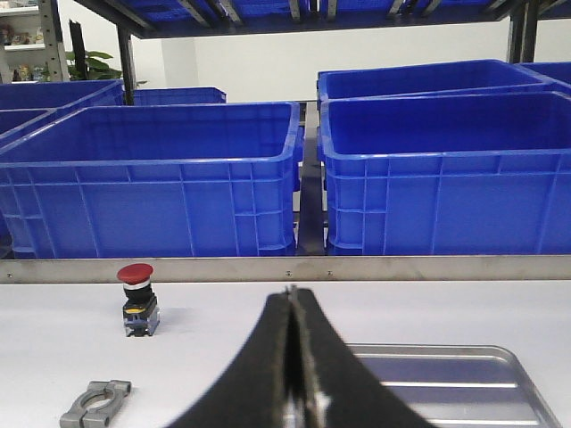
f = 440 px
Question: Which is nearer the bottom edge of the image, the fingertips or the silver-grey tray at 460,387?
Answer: the silver-grey tray at 460,387

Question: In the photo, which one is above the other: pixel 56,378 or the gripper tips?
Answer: the gripper tips

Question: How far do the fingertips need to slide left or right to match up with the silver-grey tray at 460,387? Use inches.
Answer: 6.1 to the right

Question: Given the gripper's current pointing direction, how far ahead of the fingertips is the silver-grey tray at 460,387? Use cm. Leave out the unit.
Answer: 21.6

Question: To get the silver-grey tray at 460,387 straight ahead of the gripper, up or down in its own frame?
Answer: down

